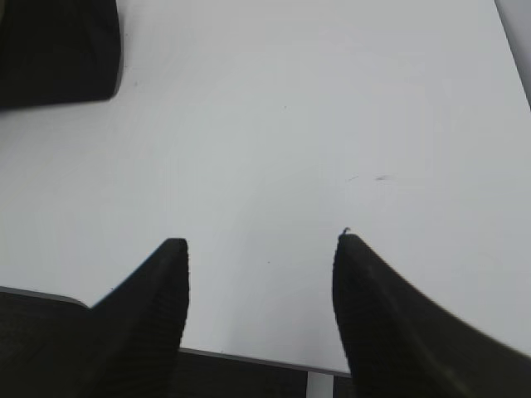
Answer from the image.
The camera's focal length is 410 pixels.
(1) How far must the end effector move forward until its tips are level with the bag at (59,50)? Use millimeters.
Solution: Approximately 301 millimeters.
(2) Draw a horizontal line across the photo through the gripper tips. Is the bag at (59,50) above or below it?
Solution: In the photo, the bag at (59,50) is above the gripper tips.
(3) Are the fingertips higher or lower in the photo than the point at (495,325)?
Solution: In the photo, the fingertips appear higher than the point at (495,325).
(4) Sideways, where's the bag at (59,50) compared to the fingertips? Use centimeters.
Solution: Best guess: 18.2 centimeters to the left.
